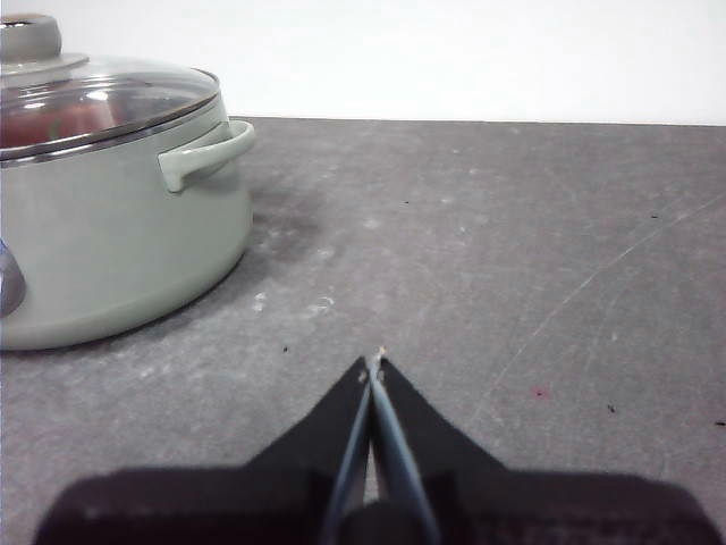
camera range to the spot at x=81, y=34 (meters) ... 0.834
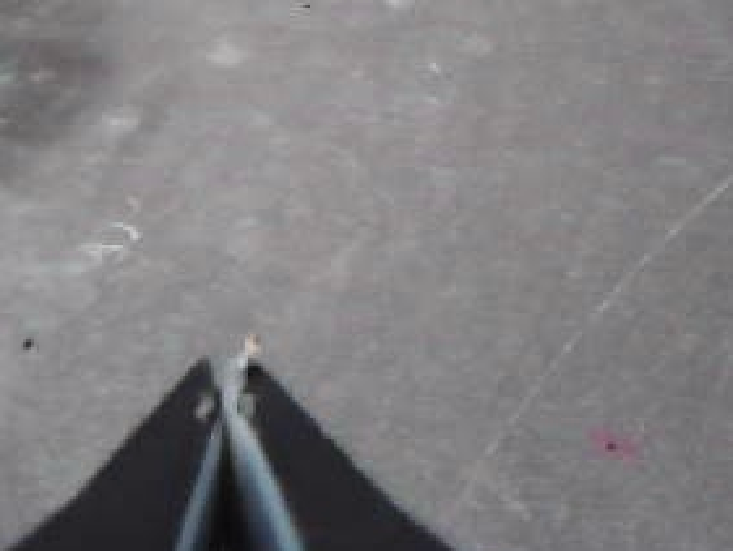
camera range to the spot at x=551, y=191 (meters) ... 0.392
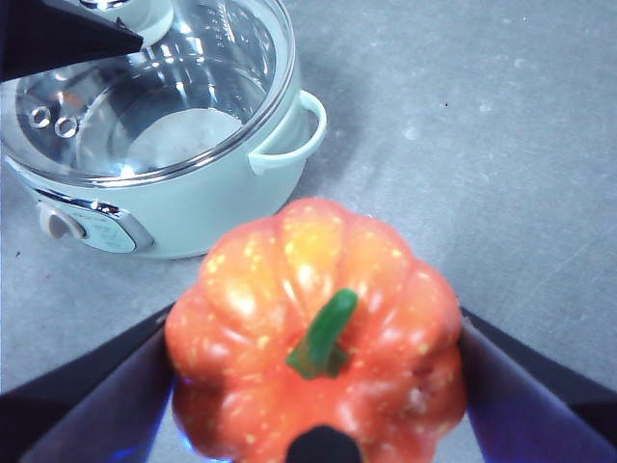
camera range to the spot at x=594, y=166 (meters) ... 0.437
